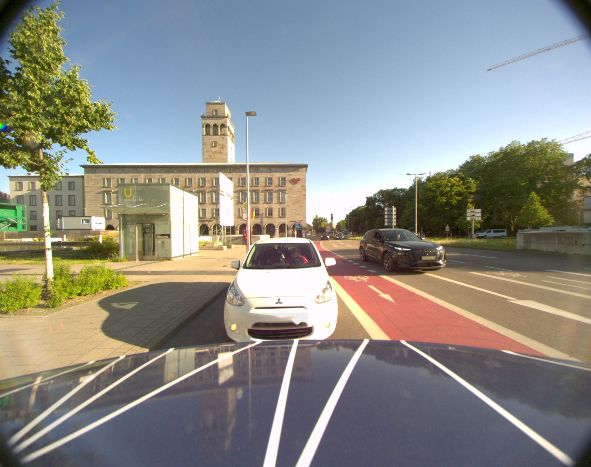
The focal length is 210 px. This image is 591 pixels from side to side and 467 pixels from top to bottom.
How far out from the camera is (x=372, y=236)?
10.1 meters

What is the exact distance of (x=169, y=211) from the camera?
36.9 ft

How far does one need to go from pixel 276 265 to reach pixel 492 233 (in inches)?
2280

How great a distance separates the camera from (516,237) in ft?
40.7

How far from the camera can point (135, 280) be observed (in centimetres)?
712

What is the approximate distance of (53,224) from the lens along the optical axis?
5831 centimetres

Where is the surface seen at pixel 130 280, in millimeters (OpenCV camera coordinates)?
(-5707, 1530, 7147)

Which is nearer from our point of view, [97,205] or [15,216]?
[15,216]

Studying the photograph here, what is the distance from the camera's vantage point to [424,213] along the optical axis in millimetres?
52577

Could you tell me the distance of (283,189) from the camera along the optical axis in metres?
55.7

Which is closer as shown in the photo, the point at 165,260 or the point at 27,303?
the point at 27,303

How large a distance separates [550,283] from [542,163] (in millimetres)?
74719

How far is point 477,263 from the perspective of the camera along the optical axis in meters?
9.67

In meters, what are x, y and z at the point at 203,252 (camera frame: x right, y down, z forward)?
(-7.66, 1.38, 17.05)

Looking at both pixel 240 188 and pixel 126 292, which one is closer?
pixel 126 292

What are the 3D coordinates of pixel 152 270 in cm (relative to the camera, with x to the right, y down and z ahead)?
(-635, 152, 917)

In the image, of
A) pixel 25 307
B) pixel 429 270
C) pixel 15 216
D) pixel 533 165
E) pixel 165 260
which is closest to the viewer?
pixel 25 307

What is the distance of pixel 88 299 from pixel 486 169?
82478mm

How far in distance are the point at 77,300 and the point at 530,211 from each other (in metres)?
41.8

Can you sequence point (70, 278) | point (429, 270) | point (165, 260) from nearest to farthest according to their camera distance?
point (70, 278) → point (429, 270) → point (165, 260)

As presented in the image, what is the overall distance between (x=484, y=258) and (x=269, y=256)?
42.0ft

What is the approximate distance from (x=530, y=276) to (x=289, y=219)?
165 ft

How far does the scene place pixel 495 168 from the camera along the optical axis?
56.6 m
